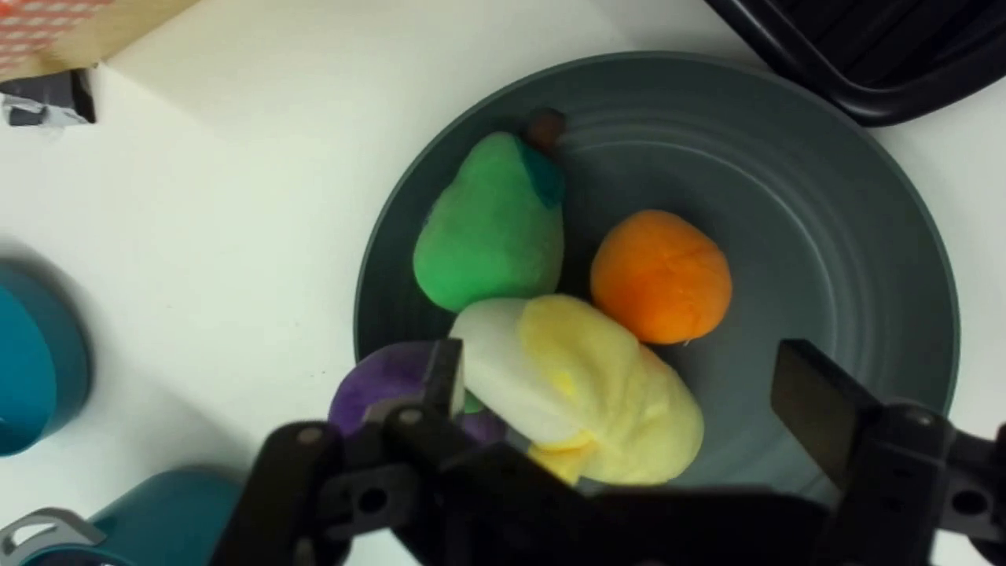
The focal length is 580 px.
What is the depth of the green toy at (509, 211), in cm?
22.8
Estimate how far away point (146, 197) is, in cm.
29.9
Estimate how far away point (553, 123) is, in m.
0.239
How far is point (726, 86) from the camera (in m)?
0.218
